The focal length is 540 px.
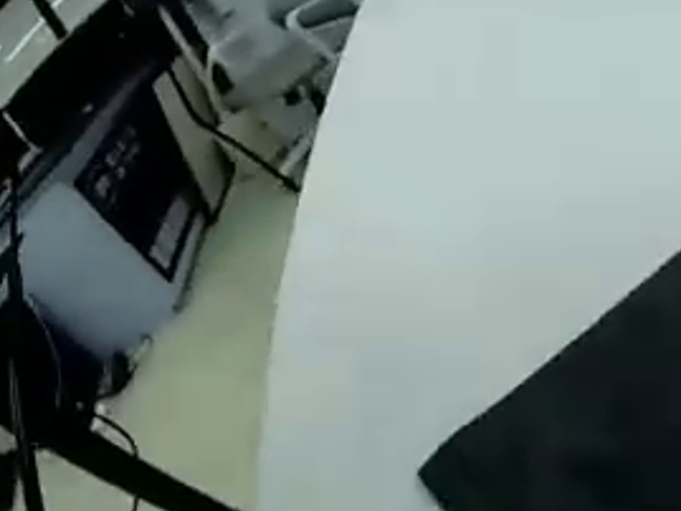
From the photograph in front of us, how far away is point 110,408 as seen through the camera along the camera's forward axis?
1904 millimetres

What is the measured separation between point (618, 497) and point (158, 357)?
1.947 metres

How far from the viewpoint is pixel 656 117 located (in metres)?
0.221

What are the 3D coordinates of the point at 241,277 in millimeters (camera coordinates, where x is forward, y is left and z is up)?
(1893, 352, -62)

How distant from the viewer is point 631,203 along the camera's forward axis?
191mm

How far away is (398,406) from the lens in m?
0.185

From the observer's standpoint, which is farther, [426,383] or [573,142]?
[573,142]

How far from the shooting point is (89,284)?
1799mm

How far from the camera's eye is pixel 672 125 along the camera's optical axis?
0.699 ft

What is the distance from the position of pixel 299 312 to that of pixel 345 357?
1.84 inches

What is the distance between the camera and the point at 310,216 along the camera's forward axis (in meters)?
0.313

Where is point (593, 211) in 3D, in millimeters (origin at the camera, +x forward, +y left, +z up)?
(199, -99, 21)

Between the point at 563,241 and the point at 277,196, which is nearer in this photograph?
the point at 563,241

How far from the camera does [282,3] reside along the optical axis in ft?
6.417

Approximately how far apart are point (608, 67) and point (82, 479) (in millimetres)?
2040

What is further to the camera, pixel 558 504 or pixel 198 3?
pixel 198 3

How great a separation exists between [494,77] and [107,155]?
1.744 m
